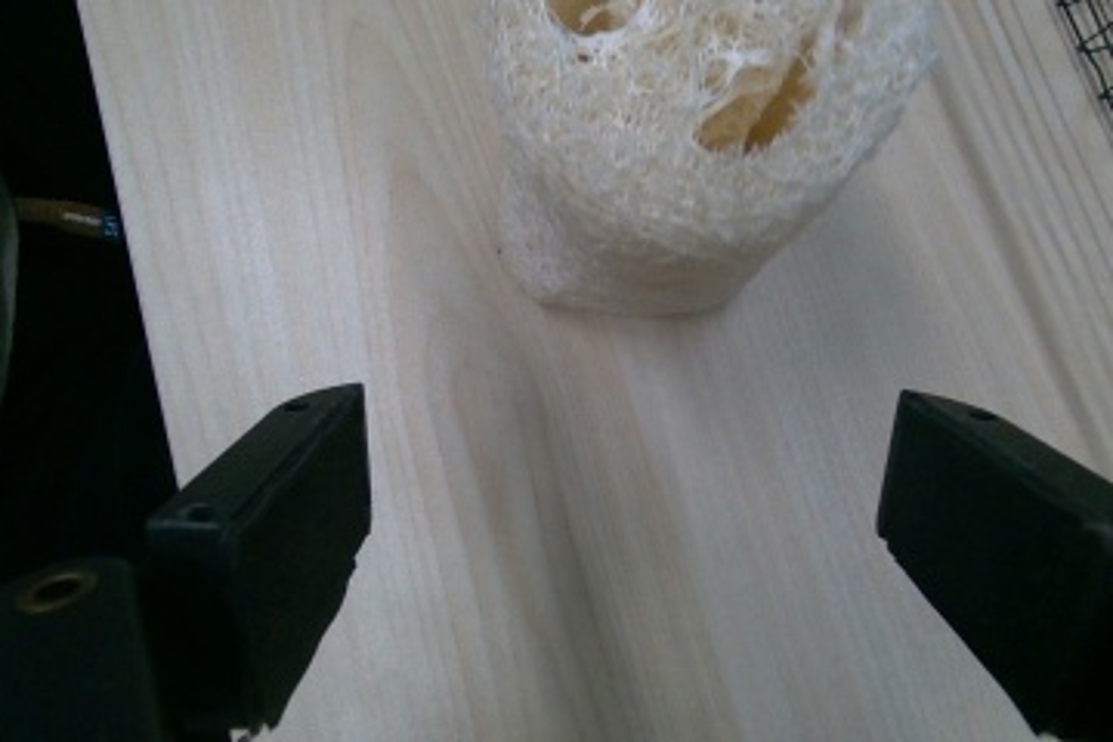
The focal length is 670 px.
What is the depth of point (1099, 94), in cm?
17.1
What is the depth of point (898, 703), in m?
0.147
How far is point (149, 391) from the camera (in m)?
0.255
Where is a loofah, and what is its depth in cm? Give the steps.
Location: (697, 112)
Edge pixels: (511, 157), (867, 157)
Size in the image = 867 - 511 = 356 px
Physical size ≈ 4.8 cm
Depth = focal length × physical size / size in the image = 670 × 4.8 / 356 = 9.0 cm
